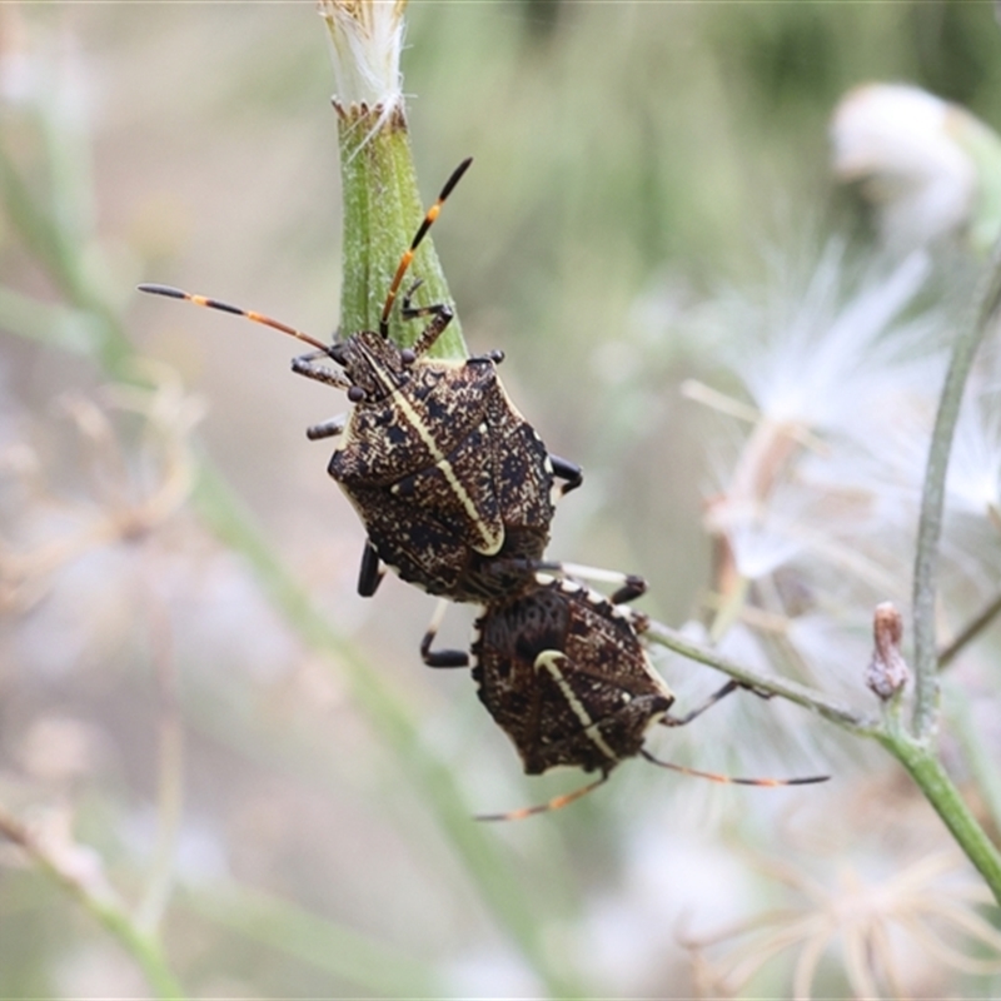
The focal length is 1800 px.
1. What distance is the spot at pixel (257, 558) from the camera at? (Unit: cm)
7.9 cm from the camera.
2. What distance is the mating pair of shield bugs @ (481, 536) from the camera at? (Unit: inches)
Its depth is about 2.3 in.
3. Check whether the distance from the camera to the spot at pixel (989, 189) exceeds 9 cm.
No
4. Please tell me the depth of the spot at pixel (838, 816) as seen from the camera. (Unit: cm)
About 7.8 cm from the camera.
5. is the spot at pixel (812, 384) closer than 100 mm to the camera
Yes
